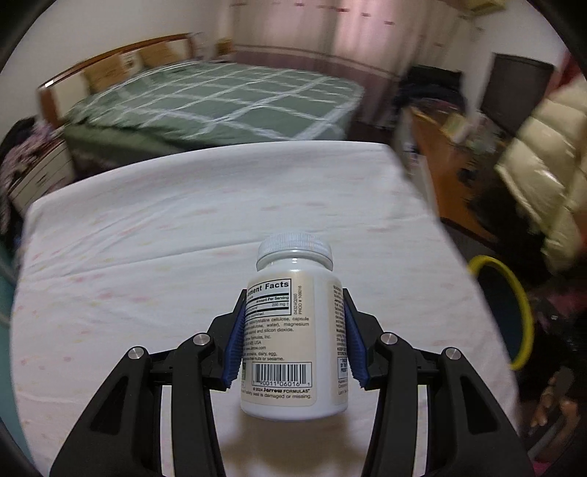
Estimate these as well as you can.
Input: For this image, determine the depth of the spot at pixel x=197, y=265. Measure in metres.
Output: 0.19 m.
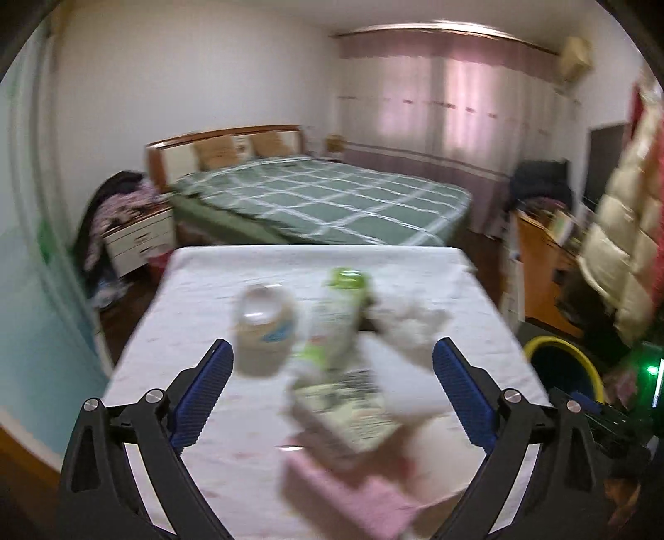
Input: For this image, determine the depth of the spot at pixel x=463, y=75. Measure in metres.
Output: 1.97 m.
